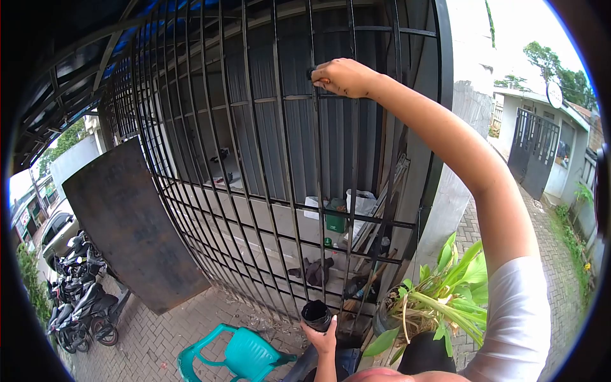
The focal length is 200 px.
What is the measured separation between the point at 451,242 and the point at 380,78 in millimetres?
646

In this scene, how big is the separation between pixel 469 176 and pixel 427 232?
21.55 inches

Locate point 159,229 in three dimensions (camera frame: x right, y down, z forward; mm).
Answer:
(-1316, 307, 1314)

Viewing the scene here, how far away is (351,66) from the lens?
0.311 m

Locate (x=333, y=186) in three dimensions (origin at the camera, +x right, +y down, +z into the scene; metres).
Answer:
(0.271, -0.090, 2.286)

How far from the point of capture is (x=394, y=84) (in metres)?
0.276

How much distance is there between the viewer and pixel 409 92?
0.853 feet

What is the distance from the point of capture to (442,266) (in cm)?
57.5

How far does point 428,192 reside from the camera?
49.6cm

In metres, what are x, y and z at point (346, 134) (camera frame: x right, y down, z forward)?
(0.383, -0.637, 2.012)

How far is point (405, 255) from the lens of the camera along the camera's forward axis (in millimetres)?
652

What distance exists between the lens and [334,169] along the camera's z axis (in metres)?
2.205

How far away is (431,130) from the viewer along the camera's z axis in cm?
23.7

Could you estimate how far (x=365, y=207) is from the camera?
2.069 meters
